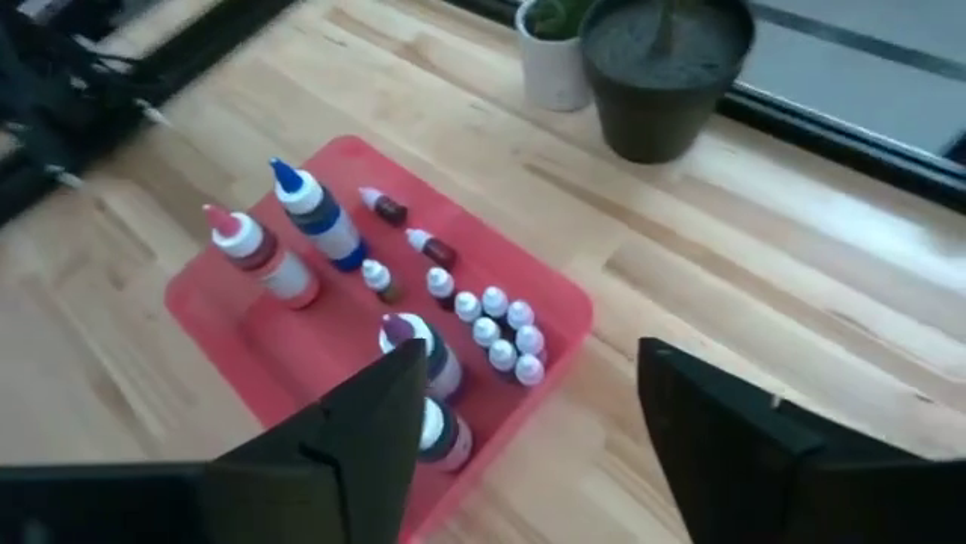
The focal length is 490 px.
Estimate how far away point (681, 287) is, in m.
0.360
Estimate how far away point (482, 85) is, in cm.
48.5
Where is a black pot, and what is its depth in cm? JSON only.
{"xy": [655, 115], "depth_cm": 34.1}
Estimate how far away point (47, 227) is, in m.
0.491
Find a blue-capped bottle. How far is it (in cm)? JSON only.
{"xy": [320, 218], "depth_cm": 34.4}
